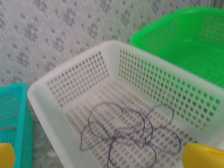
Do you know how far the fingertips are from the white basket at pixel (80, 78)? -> 35.9 cm
